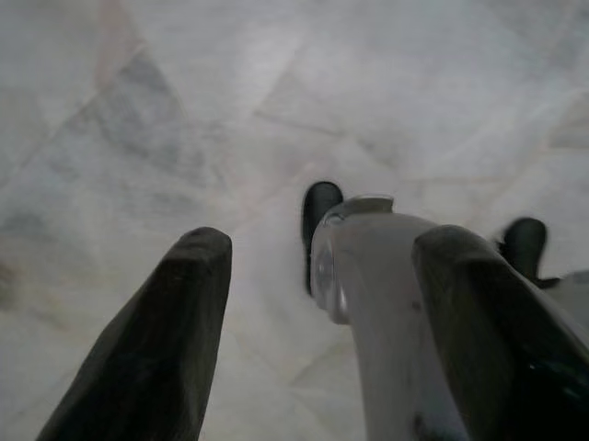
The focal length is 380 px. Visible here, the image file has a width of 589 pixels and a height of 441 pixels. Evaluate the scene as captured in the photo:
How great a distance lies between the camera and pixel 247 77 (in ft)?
1.93

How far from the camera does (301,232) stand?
0.63 metres

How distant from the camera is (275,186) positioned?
62.2cm

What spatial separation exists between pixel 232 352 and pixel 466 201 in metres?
0.48

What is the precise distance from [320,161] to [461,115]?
0.766 feet

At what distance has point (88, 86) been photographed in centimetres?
60.0

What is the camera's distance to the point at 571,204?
23.93 inches

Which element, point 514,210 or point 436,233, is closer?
point 436,233

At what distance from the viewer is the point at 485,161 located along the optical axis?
598 mm

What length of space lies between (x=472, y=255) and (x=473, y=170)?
583 mm

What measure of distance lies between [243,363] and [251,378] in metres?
0.03

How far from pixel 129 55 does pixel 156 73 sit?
51mm

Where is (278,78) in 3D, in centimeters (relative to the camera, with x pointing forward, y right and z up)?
(58.4, -2.8, 22.0)

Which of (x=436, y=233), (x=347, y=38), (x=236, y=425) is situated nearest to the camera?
(x=436, y=233)

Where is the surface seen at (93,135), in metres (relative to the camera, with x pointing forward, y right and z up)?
(0.612, -0.333, 0.137)

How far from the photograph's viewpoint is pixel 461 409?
2.95 inches

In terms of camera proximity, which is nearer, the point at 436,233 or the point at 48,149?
the point at 436,233

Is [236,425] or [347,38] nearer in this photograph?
[347,38]

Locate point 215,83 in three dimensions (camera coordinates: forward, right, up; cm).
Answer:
(59.1, -12.7, 21.6)

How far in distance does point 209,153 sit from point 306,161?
16.1cm

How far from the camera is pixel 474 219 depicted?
0.61 m

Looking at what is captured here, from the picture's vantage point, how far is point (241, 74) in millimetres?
586

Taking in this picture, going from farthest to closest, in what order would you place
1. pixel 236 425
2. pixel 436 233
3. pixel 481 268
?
pixel 236 425
pixel 436 233
pixel 481 268
